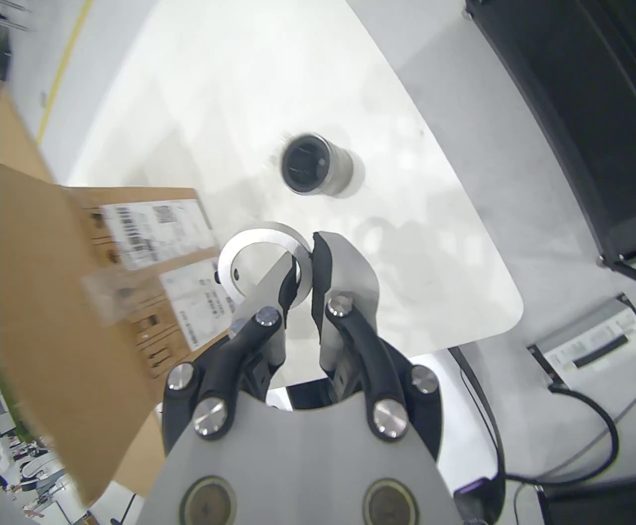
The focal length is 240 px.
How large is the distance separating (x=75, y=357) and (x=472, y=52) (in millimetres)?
1014

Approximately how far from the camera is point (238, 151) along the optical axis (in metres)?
0.310

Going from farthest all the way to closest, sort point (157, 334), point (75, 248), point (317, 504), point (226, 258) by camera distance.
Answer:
point (157, 334) > point (75, 248) > point (226, 258) > point (317, 504)

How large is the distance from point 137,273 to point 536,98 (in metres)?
0.892

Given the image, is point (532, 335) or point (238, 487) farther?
point (532, 335)

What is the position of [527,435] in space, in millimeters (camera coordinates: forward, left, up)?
(665, -729, -600)

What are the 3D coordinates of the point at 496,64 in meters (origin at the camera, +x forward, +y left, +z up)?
(0.580, -0.528, 0.514)

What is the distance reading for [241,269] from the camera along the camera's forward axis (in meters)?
0.353

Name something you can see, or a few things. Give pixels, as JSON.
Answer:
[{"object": "short metal cylinder", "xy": [319, 165]}, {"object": "flat metal ring", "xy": [249, 248]}]

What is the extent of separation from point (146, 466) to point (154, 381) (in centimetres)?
12.2

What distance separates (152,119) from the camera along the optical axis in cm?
36.9

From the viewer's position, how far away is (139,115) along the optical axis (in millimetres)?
381

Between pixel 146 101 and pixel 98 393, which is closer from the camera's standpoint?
pixel 98 393

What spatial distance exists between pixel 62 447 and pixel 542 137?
3.274 feet

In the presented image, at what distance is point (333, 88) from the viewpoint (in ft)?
0.789

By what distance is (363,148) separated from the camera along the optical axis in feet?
0.789

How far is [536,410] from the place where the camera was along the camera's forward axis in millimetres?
648

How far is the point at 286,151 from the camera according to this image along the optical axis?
0.208 meters
